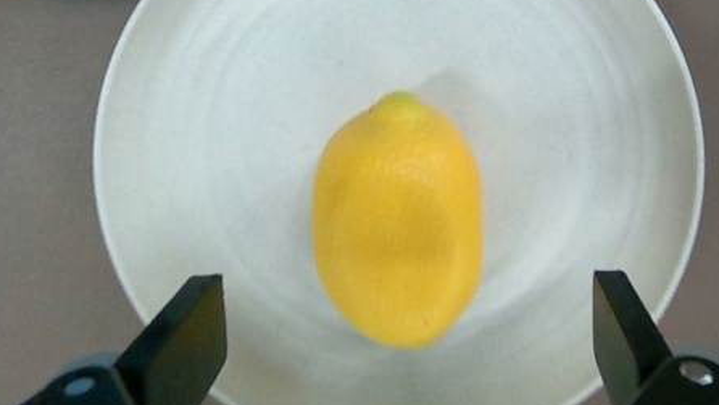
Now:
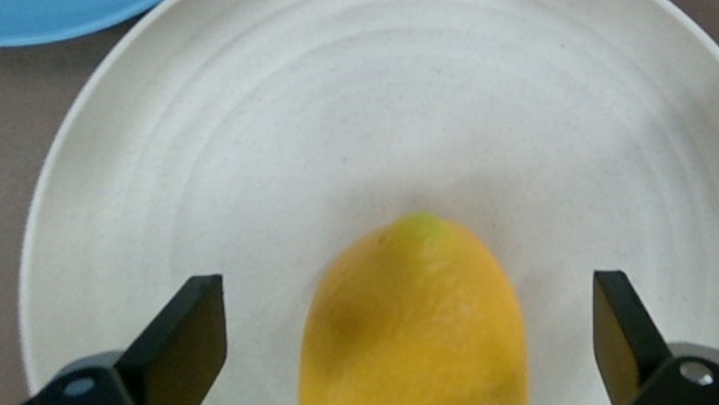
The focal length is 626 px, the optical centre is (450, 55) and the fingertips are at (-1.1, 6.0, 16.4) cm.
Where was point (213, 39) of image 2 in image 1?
out of view
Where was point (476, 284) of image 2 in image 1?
[441, 142]
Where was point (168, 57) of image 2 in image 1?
out of view
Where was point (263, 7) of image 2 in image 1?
out of view
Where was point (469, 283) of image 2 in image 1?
[436, 140]
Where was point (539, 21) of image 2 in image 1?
out of view
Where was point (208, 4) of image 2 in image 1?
out of view
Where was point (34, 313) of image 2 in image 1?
[104, 182]
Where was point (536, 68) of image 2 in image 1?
out of view
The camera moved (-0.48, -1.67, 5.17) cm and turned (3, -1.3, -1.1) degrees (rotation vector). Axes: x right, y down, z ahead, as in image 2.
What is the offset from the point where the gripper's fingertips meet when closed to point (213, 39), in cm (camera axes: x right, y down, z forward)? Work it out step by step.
Same point in image 1: out of view, so can't triangulate
Depth ≈ 17.5 cm
Right of the camera = (x - centre x) × depth / focal length = (213 - 450) × 17.5 / 626 = -6.6 cm
Down from the camera = (y - centre y) × depth / focal length = (39 - 55) × 17.5 / 626 = -0.4 cm
Offset = (right, down, depth) - fingertips = (-6.6, -0.4, 17.5) - (-1.1, 6.0, 16.4) = (-5.5, -6.4, 1.1) cm
Between the fingers? no
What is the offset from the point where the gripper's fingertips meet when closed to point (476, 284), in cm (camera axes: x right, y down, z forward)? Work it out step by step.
Same point in image 1: (441, 142)
Lens distortion: small
Without the rotation = (441, 142) rotated by (-3, 1.3, 1.1) degrees = (453, 176)
Parallax in y = 176 - 284 = -108 px
Pixels from centre = 176 - 55 = 121 px
Depth = (focal length × move down - pixels from centre × move ahead) / parallax = (626 × (-1.67) - 121 × 5.17) / (-108) = (-1045.42 - 625.57) / (-108) = -1670.99 / (-108) = 15.5 cm
Right of the camera = (x - centre x) × depth / focal length = (476 - 450) × 15.5 / 626 = 0.6 cm
Down from the camera = (y - centre y) × depth / focal length = (284 - 55) × 15.5 / 626 = 5.7 cm
Offset = (right, down, depth) - fingertips = (0.6, 5.7, 15.5) - (-1.1, 6.0, 16.4) = (1.7, -0.3, -0.9) cm
Between the fingers? yes
